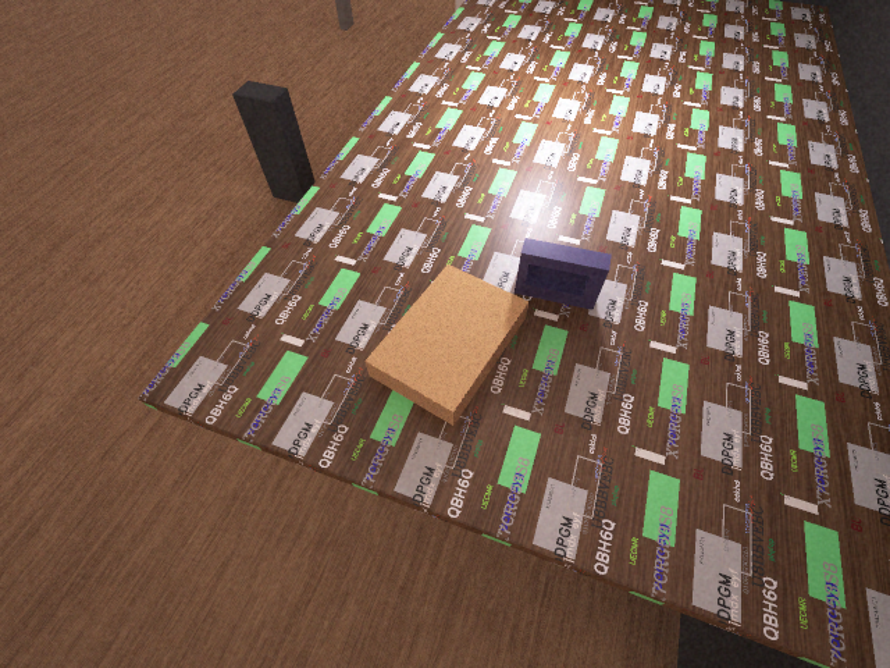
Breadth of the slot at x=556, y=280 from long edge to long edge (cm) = 5
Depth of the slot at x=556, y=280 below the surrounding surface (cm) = 2
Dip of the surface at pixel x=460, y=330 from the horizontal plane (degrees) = 0
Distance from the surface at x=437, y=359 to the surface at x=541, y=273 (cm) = 23
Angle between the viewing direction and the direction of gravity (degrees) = 34
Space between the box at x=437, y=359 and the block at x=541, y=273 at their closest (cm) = 4
